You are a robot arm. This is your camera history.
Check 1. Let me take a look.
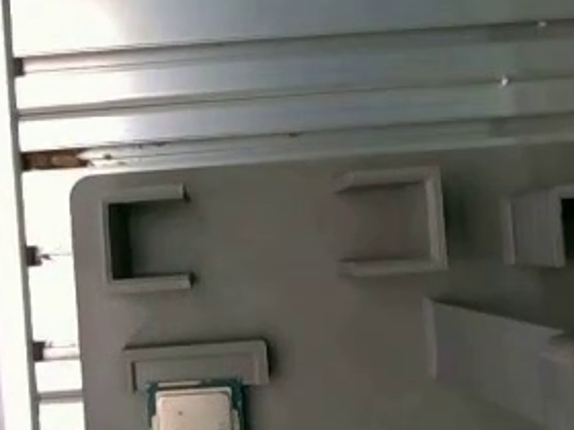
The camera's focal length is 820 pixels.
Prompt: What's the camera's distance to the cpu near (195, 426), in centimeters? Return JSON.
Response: {"estimate_cm": 32}

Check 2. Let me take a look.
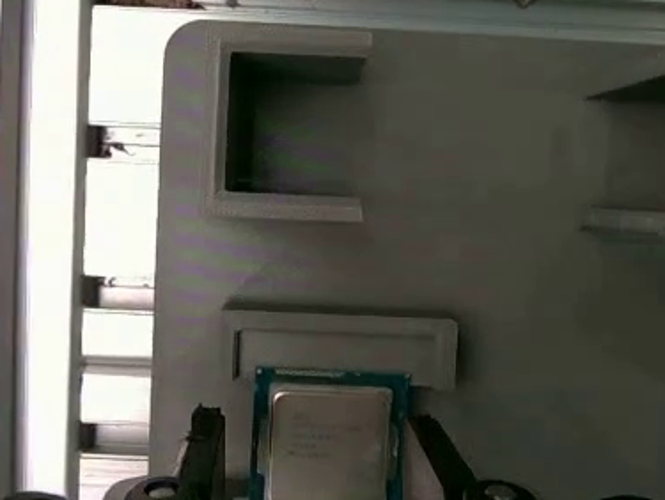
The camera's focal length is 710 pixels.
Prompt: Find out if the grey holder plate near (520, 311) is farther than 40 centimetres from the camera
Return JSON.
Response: {"estimate": false}

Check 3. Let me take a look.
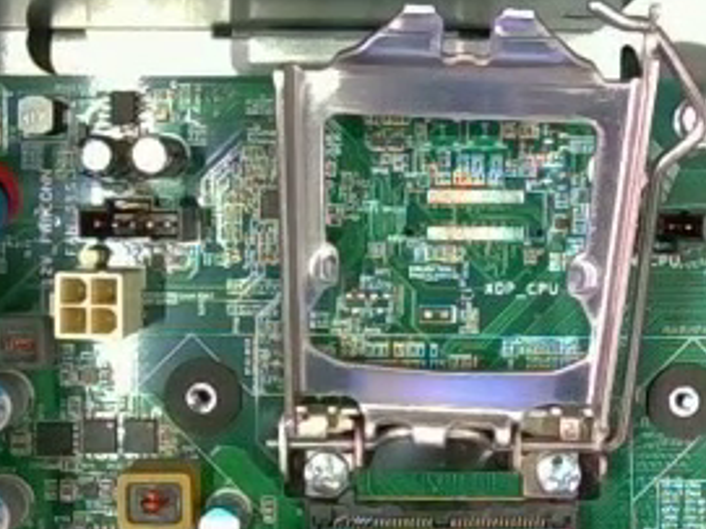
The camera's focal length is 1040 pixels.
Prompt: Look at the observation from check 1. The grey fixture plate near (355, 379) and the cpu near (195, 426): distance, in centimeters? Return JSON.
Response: {"estimate_cm": 7}

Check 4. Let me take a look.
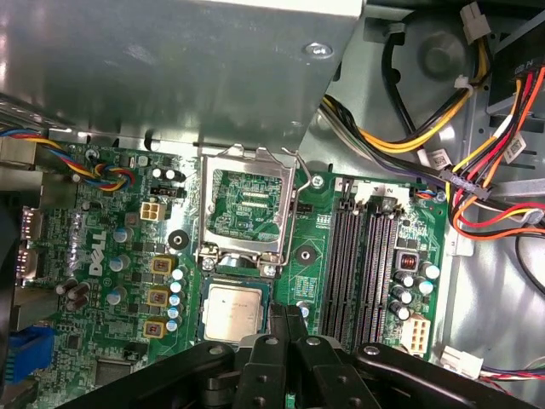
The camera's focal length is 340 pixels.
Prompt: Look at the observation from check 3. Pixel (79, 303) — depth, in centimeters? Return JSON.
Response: {"estimate_cm": 15}

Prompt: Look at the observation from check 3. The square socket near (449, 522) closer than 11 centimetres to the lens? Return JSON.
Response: {"estimate": false}

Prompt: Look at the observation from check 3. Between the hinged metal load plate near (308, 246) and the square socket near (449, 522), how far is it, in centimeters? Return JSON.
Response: {"estimate_cm": 5}

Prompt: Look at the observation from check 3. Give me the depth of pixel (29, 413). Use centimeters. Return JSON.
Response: {"estimate_cm": 16}

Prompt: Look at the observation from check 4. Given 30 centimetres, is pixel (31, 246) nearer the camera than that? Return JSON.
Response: {"estimate": true}

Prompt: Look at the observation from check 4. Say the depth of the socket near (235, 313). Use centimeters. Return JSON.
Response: {"estimate_cm": 19}

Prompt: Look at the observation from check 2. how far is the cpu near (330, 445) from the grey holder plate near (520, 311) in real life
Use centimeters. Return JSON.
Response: {"estimate_cm": 6}

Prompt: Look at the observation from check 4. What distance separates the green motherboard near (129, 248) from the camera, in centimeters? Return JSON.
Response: {"estimate_cm": 20}

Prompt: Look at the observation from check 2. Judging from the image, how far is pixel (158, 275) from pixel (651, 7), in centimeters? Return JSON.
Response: {"estimate_cm": 15}

